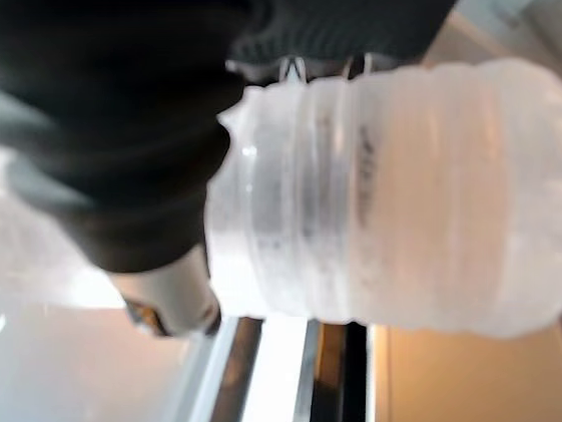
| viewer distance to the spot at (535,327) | 9.2 centimeters |
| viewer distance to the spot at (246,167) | 9.5 centimeters |
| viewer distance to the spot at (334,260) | 9.3 centimeters |
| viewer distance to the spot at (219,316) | 10.6 centimeters |
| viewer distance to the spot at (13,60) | 4.1 centimeters |
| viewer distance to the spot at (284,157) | 9.3 centimeters |
